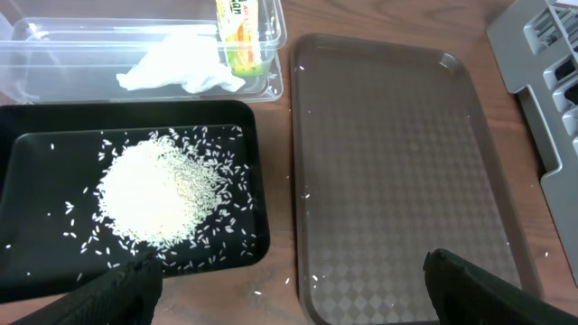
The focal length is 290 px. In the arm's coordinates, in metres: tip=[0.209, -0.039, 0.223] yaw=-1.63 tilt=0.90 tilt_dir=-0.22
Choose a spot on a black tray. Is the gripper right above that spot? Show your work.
Black tray: at (47, 175)
Going straight down, the gripper lands at: (243, 287)
Error right in the image ~ -0.214 m
Error up in the image ~ 0.106 m
Image right, in the arm's axes = (cos(yaw), sin(yaw)) = (cos(-1.63), sin(-1.63)) = (-0.059, -0.998)
Image up, in the arm's axes = (-sin(yaw), cos(yaw)) = (0.998, -0.059)
Move = error right * image right + error up * image up = -0.214 * (-0.059, -0.998) + 0.106 * (0.998, -0.059) = (0.118, 0.207) m
Goal = tip + move = (0.209, -0.039) + (0.118, 0.207) = (0.327, 0.168) m
Distance to move = sqrt(0.118**2 + 0.207**2) = 0.238 m
Lined up (within 0.02 m)? 0.238 >= 0.02, so no
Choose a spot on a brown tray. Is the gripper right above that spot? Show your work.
Brown tray: at (402, 195)
Going straight down, the gripper lands at: (243, 287)
Error right in the image ~ 0.196 m
Error up in the image ~ 0.112 m
Image right, in the arm's axes = (cos(yaw), sin(yaw)) = (cos(-1.63), sin(-1.63)) = (-0.059, -0.998)
Image up, in the arm's axes = (-sin(yaw), cos(yaw)) = (0.998, -0.059)
Move = error right * image right + error up * image up = 0.196 * (-0.059, -0.998) + 0.112 * (0.998, -0.059) = (0.100, -0.202) m
Goal = tip + move = (0.209, -0.039) + (0.100, -0.202) = (0.309, -0.241) m
Distance to move = sqrt(0.100**2 + (-0.202)**2) = 0.225 m
Lined up (within 0.02 m)? 0.225 >= 0.02, so no
